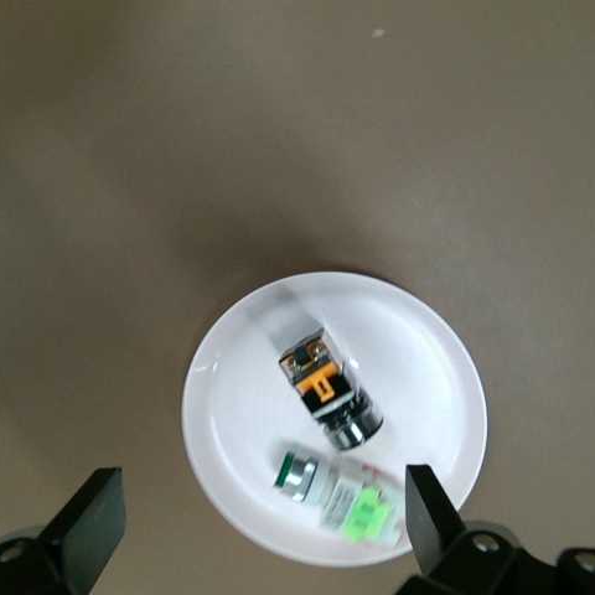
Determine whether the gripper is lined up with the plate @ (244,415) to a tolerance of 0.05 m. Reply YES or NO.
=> YES.
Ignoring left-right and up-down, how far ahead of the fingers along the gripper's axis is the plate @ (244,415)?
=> 142 mm.
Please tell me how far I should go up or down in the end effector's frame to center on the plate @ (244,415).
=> Down 32 mm.
